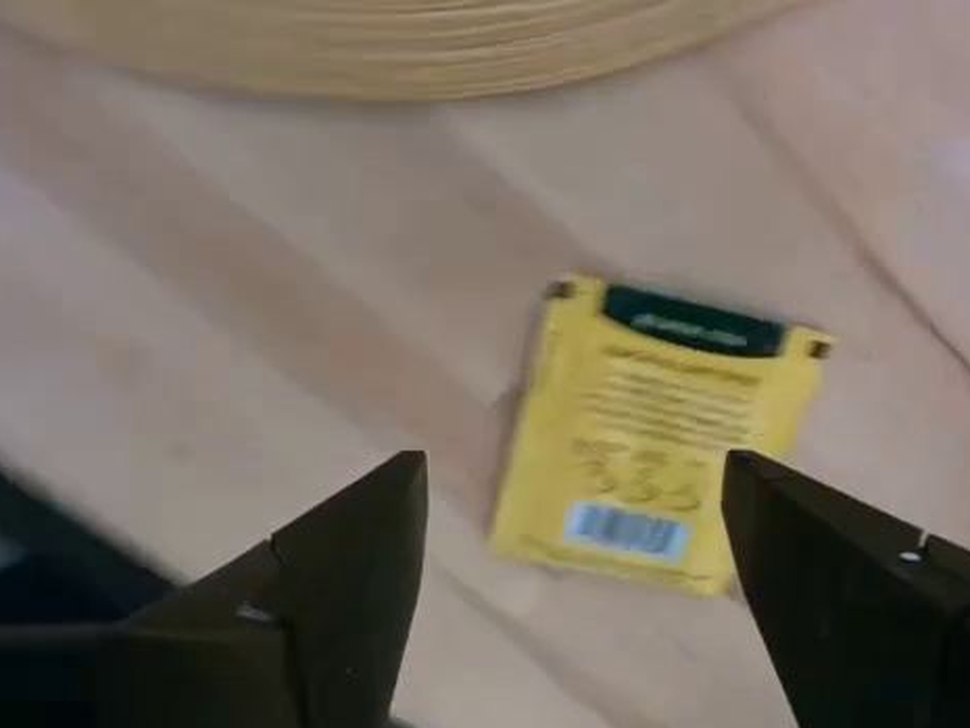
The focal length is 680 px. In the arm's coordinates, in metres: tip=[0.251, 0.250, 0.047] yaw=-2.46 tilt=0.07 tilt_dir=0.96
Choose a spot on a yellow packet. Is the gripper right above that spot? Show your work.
Yellow packet: pixel (670, 378)
Spot straight below the gripper: (586, 369)
Offset right in the picture ~ 0.019 m
Offset up in the picture ~ -0.002 m
Picture right, in the arm's axes = (cos(yaw), sin(yaw)) = (cos(-2.46), sin(-2.46)) = (-0.777, -0.630)
Picture up, in the arm's axes = (-sin(yaw), cos(yaw)) = (0.630, -0.777)
Move = offset right * picture right + offset up * picture up = 0.019 * (-0.777, -0.630) + (-0.002) * (0.630, -0.777) = (-0.016, -0.010) m
Goal = tip + move = (0.251, 0.250) + (-0.016, -0.010) = (0.235, 0.240) m
Distance to move = sqrt((-0.016)**2 + (-0.010)**2) = 0.019 m
Lined up (within 0.02 m)? 0.019 < 0.02, so yes
